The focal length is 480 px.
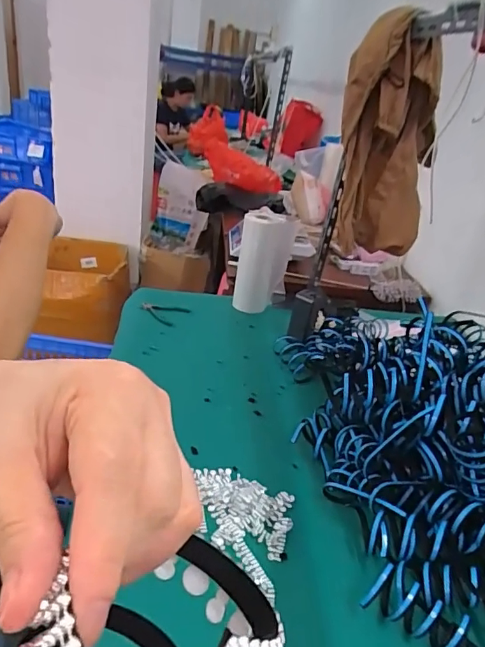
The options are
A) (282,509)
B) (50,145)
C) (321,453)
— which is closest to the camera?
(282,509)

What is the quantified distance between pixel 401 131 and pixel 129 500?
1.023 metres

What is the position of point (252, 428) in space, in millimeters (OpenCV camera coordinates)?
(18, 197, 903)

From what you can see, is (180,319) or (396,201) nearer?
(396,201)

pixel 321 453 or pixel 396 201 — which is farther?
pixel 396 201

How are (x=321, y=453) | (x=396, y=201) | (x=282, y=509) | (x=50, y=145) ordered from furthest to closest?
(x=50, y=145) → (x=396, y=201) → (x=321, y=453) → (x=282, y=509)

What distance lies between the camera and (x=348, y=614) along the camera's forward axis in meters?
0.593

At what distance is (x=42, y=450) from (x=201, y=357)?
89.8cm

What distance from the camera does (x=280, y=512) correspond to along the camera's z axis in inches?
28.06

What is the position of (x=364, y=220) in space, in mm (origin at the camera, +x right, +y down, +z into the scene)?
(295, -247, 1164)

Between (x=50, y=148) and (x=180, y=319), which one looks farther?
(x=50, y=148)

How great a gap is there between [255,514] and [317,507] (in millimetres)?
108

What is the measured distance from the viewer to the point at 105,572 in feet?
0.424

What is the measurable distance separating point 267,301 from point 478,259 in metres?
0.613

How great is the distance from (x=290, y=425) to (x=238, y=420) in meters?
0.100

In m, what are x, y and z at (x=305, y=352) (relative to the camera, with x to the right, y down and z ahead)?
(0.141, 0.066, 1.074)

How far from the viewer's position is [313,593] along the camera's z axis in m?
0.613

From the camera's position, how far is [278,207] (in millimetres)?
2332

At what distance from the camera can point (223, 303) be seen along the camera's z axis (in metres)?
1.350

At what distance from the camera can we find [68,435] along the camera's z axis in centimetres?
15.3

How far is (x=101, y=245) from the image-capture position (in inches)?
96.52

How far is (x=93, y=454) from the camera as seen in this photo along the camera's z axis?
14.1cm

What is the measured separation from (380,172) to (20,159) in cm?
202.1
